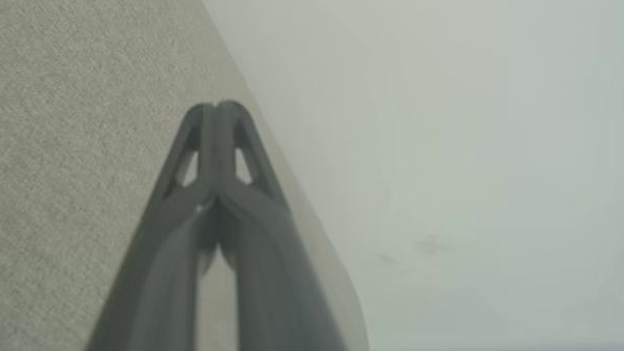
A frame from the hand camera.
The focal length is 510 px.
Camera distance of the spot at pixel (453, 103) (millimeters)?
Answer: 763 mm
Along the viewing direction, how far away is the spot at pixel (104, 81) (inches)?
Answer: 10.0 in
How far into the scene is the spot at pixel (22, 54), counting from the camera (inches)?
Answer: 7.9 in
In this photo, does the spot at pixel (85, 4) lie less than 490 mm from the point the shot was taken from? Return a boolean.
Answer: true
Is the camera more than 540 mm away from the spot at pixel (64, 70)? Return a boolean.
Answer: false
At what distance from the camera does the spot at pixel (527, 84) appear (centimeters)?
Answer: 74.1 cm
